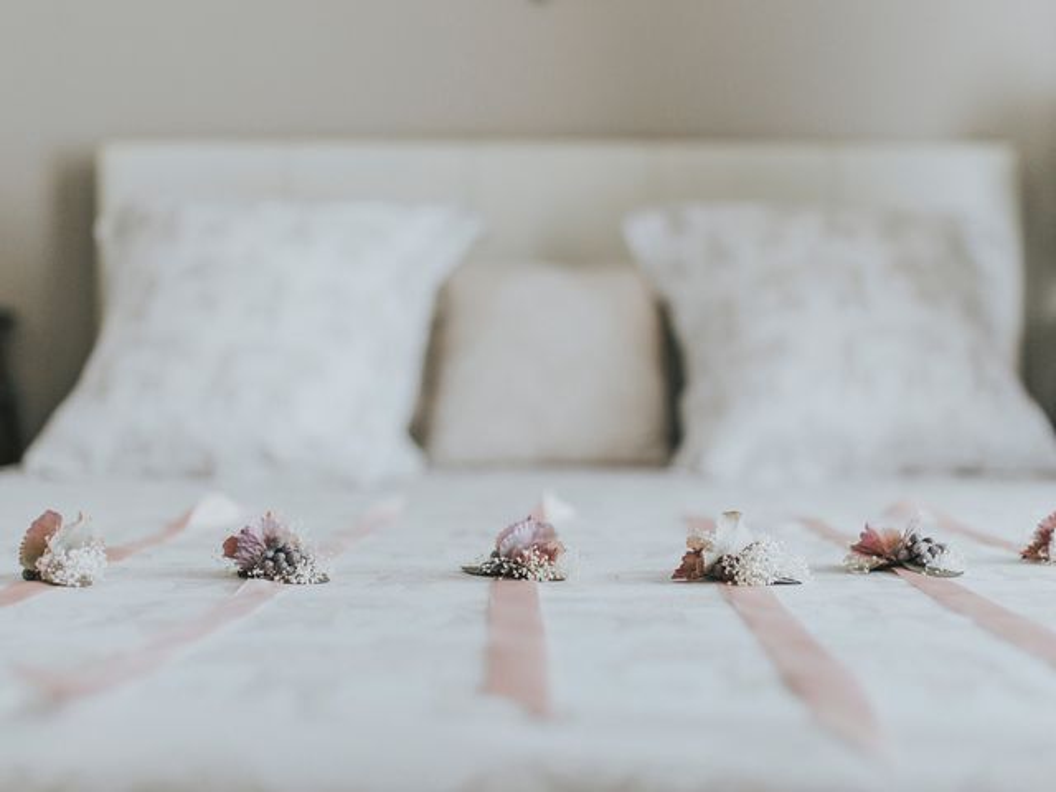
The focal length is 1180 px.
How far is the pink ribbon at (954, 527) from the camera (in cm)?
124.1
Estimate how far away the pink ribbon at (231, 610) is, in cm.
66.0
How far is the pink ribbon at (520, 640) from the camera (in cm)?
68.5
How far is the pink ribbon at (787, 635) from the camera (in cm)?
63.7
